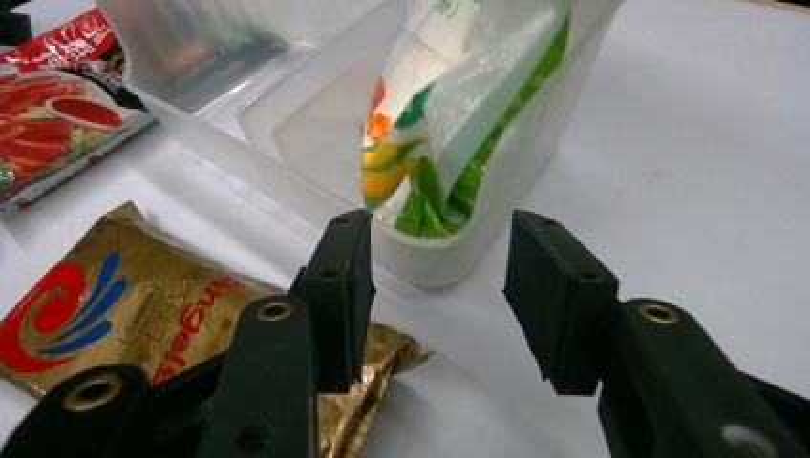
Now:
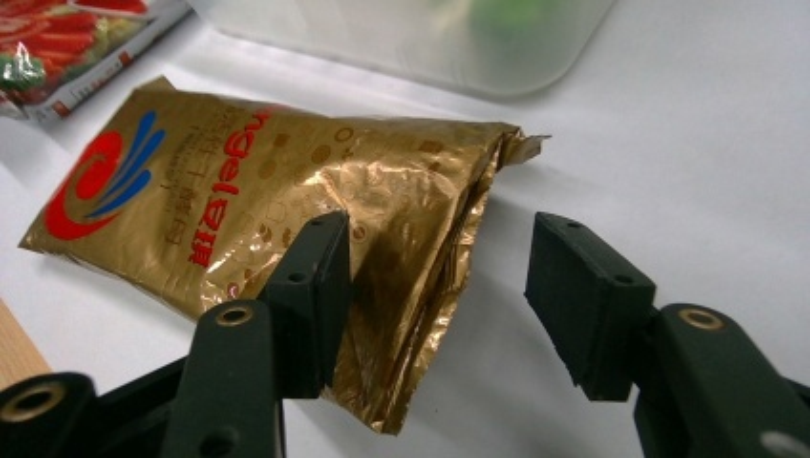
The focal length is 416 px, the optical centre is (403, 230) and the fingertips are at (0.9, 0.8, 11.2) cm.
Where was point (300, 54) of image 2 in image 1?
[258, 191]
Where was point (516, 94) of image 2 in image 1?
[432, 285]
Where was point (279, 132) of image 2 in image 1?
[226, 316]
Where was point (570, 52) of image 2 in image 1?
[473, 260]
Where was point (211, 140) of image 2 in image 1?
[168, 306]
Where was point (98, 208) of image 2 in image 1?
[55, 346]
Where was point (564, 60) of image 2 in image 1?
[468, 265]
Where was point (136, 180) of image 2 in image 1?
[97, 327]
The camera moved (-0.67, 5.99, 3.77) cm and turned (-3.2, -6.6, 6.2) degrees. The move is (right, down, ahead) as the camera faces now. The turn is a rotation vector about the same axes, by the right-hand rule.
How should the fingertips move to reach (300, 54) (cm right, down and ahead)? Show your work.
In image 1: (258, 191)
Lens distortion: small
Without the rotation = (258, 191) rotated by (3.2, 6.6, -6.2) degrees = (305, 182)
Shift in y = 182 - 54 = 128 px
Pixels from centre = 182 - 230 = -48 px
Depth = (focal length * move down - pixels from centre * move ahead) / shift = (416 * 5.99 - (-48) * 3.77) / 128 = (2491.84 - (-180.96)) / 128 = 2672.8 / 128 = 20.9 cm
Right of the camera = (x - centre x) * depth / focal length = (300 - 403) * 20.9 / 416 = -5.2 cm
Down from the camera = (y - centre y) * depth / focal length = (54 - 230) * 20.9 / 416 = -8.8 cm
From the fingertips = (right, down, depth) - fingertips = (-5.2, -8.8, 20.9) - (0.9, 0.8, 11.2) = (-6.1, -9.6, 9.7) cm
Between the fingers? no
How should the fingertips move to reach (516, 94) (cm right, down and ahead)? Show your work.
In image 1: (432, 285)
Lens distortion: small
Without the rotation = (432, 285) rotated by (3.2, 6.6, -6.2) degrees = (485, 256)
Shift in y = 256 - 94 = 162 px
Pixels from centre = 256 - 230 = 26 px
Depth = (focal length * move down - pixels from centre * move ahead) / shift = (416 * 5.99 - 26 * 3.77) / 162 = (2491.84 - 98.02) / 162 = 2393.82 / 162 = 14.8 cm
Right of the camera = (x - centre x) * depth / focal length = (516 - 403) * 14.8 / 416 = 4.0 cm
Down from the camera = (y - centre y) * depth / focal length = (94 - 230) * 14.8 / 416 = -4.8 cm
From the fingertips = (right, down, depth) - fingertips = (4.0, -4.8, 14.8) - (0.9, 0.8, 11.2) = (3.1, -5.6, 3.6) cm
Between the fingers? no
